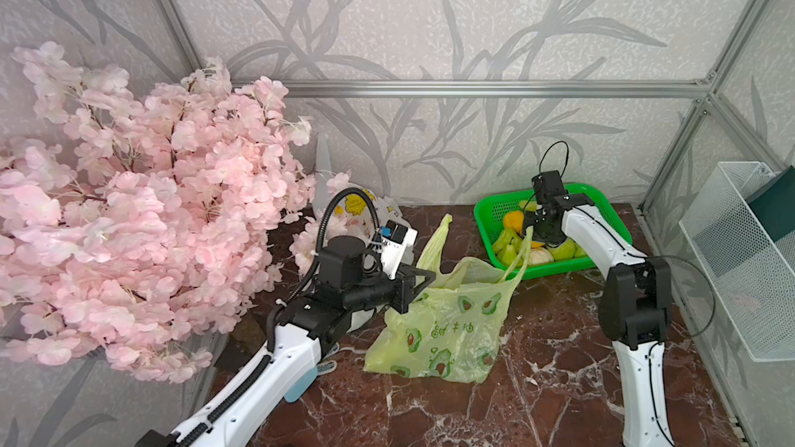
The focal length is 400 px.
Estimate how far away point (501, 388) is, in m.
0.883
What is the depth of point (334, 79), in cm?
96.2
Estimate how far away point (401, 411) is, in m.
0.853
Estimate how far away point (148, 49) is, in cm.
80.1
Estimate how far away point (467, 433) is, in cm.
82.3
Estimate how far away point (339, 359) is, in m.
0.924
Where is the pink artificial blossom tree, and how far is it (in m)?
(135, 227), 0.423 m
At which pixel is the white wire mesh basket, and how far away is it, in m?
(794, 303), 0.624 m
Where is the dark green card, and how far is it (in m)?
(782, 205), 0.744 m
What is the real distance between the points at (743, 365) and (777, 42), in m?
0.678
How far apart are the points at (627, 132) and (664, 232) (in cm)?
33.2
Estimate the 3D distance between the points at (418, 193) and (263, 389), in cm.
84.9
